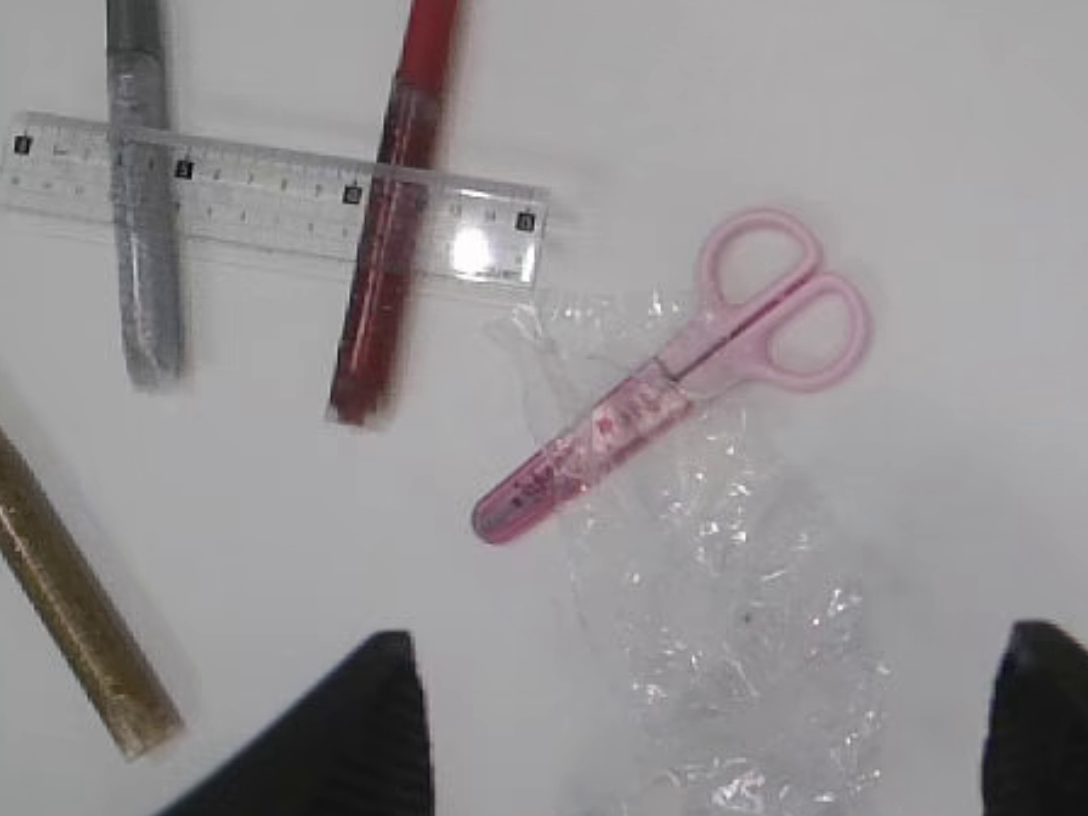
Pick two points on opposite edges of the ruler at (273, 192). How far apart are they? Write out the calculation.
Real span ≈ 2.9 cm
Edges: (265, 249), (280, 148)
Apparent span = √((280 - 265)² + (249 - 148)²) = 102 px
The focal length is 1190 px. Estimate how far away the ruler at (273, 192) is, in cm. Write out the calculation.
Distance = focal length × real span / apparent span = 1190 × 2.9 / 102 = 33.8 cm
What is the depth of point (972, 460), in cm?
31.8
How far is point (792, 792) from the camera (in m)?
0.31
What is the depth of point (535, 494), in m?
0.33
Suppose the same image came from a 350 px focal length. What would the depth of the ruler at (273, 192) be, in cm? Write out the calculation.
Distance = focal length × real span / apparent span = 350 × 2.9 / 102 = 10.0 cm
